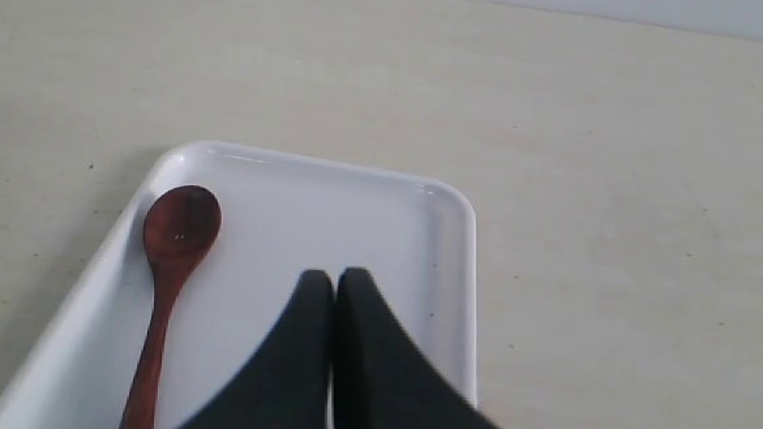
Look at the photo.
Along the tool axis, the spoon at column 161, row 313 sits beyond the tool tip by 17.5cm.
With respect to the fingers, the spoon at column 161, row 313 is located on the left.
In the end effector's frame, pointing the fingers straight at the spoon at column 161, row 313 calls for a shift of 8.9cm left and 12.0cm down.
